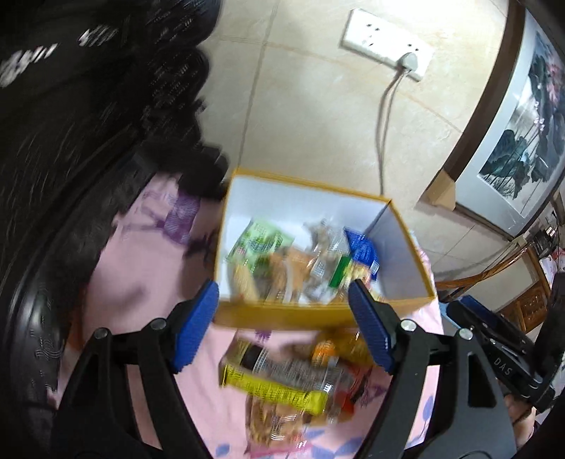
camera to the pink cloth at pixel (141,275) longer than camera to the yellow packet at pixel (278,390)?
yes
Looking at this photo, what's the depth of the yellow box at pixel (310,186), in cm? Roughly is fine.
38
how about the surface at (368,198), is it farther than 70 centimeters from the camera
no
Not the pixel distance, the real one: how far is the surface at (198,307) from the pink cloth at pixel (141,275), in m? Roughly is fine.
0.29
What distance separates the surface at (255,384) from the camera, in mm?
215
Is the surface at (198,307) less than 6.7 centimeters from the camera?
no
